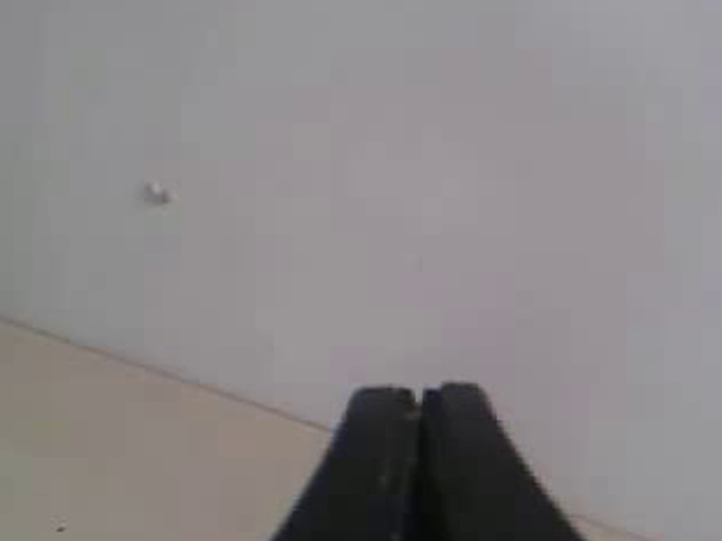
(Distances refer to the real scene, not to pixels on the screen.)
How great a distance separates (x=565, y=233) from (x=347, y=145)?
5.27 inches

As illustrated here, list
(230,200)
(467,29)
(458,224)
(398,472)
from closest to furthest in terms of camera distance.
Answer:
(398,472) → (467,29) → (458,224) → (230,200)

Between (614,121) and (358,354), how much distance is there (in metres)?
0.22

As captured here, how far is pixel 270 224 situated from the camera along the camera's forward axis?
69.5 cm

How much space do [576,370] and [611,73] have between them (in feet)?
0.57

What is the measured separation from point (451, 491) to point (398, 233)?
0.56 meters

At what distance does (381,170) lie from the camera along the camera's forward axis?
64.7 centimetres

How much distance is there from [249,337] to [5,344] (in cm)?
17.5

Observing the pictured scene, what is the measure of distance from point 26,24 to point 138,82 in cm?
8.5

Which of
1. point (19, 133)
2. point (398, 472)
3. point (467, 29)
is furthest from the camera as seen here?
point (19, 133)

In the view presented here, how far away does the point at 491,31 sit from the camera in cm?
58.4

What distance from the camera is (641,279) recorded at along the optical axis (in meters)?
0.60

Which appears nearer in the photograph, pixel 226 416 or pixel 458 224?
pixel 458 224

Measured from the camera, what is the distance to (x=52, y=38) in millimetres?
712

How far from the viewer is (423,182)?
638 mm

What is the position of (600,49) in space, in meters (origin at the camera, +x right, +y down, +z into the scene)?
(0.120, -0.110, 0.563)

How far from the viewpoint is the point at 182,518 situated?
0.65 m

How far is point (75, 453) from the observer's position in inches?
27.06

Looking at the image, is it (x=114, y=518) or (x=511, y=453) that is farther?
(x=114, y=518)

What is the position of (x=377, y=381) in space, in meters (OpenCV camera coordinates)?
(0.010, 0.067, 0.708)

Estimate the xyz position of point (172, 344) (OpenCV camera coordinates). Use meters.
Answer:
(-0.124, 0.048, 0.770)

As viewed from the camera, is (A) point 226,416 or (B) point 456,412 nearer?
(B) point 456,412

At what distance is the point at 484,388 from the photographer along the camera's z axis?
0.68 m
